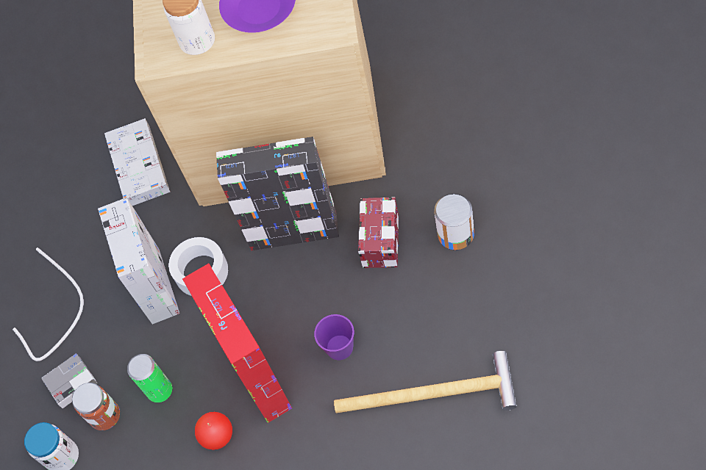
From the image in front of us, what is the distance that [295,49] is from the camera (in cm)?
206.7

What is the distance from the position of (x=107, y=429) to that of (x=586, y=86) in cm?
122.4

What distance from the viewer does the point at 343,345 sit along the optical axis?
2.294 metres

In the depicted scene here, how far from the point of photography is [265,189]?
2.209 metres

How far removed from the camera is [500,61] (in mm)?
2559

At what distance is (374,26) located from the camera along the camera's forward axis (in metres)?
2.648

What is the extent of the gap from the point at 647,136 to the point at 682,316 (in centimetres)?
40.7

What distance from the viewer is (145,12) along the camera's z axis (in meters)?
2.152

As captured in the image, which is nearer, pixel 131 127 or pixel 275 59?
pixel 275 59

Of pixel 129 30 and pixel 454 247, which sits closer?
pixel 454 247

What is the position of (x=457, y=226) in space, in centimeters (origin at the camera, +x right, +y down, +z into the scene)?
(20.4, -1.6, 226.9)

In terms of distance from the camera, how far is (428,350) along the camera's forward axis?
7.447 ft

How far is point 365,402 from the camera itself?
2212 mm

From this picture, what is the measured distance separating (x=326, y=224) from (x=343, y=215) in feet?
0.281

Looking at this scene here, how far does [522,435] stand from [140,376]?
721 millimetres

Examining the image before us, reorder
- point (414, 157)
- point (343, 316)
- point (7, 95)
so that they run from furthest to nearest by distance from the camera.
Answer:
point (7, 95), point (414, 157), point (343, 316)

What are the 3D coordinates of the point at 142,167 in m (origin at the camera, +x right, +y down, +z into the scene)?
(-0.454, -0.147, 2.512)
